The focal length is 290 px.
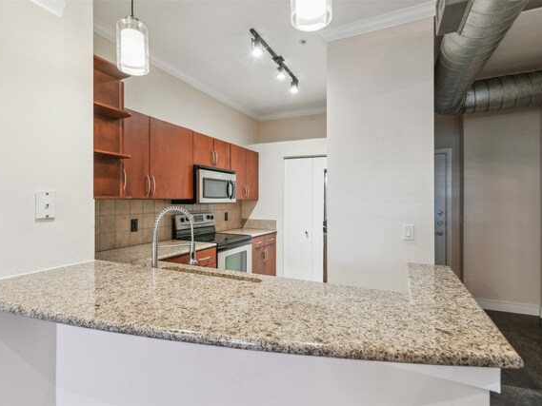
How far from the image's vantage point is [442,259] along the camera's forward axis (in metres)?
3.79

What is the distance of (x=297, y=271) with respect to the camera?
3.98 meters

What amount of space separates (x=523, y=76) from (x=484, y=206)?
142 centimetres

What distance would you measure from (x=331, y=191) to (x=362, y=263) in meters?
0.63

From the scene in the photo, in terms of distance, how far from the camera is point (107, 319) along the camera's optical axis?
2.39 ft

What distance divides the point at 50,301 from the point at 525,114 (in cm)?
445

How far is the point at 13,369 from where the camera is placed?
112 cm

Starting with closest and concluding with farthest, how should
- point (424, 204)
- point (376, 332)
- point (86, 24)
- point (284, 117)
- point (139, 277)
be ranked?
point (376, 332)
point (139, 277)
point (86, 24)
point (424, 204)
point (284, 117)

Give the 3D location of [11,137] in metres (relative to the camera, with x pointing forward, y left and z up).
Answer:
(1.12, 1.05, 0.27)

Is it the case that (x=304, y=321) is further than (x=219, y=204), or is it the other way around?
(x=219, y=204)

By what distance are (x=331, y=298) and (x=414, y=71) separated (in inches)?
79.5

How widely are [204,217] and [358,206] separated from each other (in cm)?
190

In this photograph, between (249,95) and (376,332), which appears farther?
(249,95)

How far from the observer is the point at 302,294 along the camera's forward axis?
0.94m

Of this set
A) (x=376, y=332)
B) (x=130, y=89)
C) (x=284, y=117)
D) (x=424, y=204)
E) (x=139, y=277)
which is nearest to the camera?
(x=376, y=332)

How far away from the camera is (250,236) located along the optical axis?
342 cm

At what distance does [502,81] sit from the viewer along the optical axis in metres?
2.91

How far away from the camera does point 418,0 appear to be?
6.71ft

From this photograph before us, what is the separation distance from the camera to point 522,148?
10.8 feet

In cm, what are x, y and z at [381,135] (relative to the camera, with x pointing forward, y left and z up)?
(226, -86, 53)

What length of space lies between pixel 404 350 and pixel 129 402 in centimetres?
96

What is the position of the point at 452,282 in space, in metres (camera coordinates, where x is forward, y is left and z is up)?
(1.10, -0.68, -0.30)
